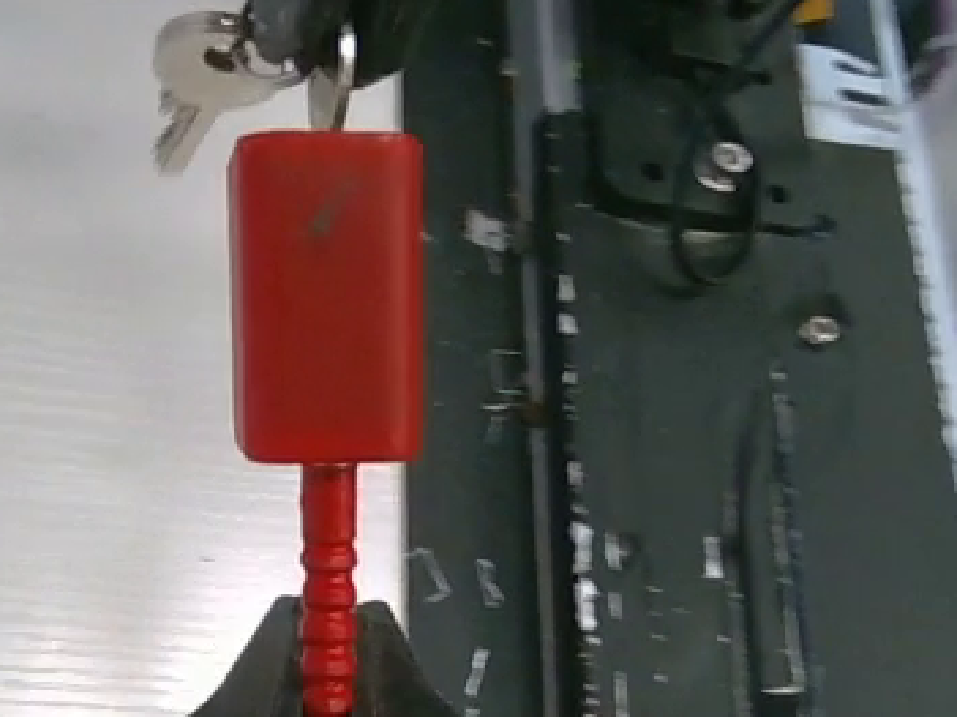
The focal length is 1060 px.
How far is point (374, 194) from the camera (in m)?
0.095
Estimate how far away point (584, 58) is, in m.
0.298
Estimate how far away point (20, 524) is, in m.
0.228
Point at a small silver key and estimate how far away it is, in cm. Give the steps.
Location: (203, 64)
Endpoints: (159, 33), (220, 113)
Size in pixels = √((220 - 159)² + (113 - 33)²) = 101 px
Physical size ≈ 1.1 cm
Depth = focal length × physical size / size in pixels = 1060 × 1.1 / 101 = 11.5 cm
